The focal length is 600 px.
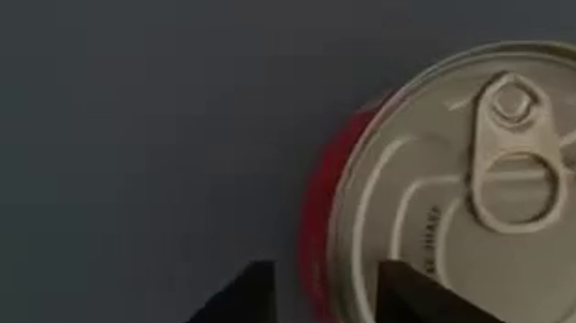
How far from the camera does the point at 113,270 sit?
13.3 centimetres

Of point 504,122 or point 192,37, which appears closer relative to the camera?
point 504,122

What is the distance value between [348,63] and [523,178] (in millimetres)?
50

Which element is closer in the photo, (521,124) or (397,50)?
(521,124)

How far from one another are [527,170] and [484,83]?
19 mm

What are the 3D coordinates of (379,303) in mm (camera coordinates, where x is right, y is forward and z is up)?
(15, 102, -24)

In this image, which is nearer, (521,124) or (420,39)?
(521,124)

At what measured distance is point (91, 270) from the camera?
0.132 meters

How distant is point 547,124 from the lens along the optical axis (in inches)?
4.64

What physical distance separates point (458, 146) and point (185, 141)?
6.0cm

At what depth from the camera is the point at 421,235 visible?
113 millimetres

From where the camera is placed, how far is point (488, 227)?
114mm

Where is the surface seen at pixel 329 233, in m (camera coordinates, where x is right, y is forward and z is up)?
(0.008, 0.113, -0.014)

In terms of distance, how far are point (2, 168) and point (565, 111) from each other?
119 mm

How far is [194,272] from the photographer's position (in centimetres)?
13.6

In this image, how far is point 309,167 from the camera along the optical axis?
0.143 m

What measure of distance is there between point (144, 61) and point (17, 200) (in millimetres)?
42

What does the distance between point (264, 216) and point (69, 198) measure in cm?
4.4

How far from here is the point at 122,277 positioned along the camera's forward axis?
13.3 cm

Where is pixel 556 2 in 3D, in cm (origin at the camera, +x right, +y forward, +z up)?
(7.0, 15.9, 4.1)

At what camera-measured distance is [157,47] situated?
0.138 metres
